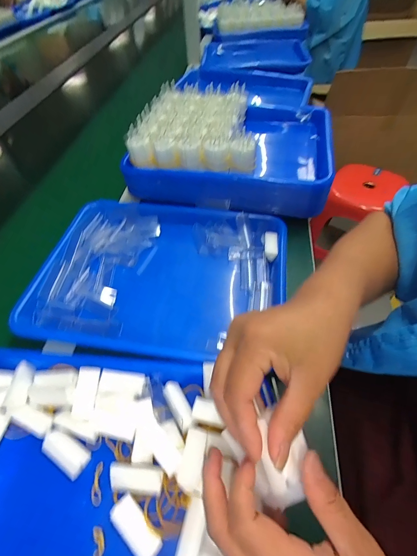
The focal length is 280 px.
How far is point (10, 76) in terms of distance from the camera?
1616 mm

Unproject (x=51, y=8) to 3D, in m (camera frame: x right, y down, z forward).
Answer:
(-0.855, -1.468, 1.534)

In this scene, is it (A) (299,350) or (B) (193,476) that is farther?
(B) (193,476)

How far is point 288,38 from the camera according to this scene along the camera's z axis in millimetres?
988

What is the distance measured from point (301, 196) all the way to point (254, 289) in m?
0.155

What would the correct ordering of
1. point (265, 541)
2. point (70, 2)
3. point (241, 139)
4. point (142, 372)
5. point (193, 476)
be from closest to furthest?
point (265, 541), point (193, 476), point (142, 372), point (241, 139), point (70, 2)

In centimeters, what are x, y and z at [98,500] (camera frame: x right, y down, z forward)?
(-9.7, 19.7, 24.9)

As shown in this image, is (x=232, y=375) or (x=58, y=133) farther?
(x=58, y=133)

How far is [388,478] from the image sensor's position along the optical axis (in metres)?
0.239

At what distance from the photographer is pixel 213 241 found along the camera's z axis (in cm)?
42.5

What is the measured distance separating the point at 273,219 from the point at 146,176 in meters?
0.212

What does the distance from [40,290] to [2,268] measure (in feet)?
3.632

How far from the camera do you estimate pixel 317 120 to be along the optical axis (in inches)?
21.08

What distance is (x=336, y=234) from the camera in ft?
5.158

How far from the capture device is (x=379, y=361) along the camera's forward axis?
26.0 cm

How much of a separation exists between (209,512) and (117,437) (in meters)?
0.126

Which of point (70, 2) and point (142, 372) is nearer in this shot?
point (142, 372)

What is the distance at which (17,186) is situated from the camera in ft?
4.506

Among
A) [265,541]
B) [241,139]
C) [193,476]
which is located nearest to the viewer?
[265,541]

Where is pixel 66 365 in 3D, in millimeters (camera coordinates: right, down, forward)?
(-153, 94, 303)

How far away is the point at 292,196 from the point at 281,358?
303 mm

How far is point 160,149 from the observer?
0.427m

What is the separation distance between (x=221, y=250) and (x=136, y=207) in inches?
6.35
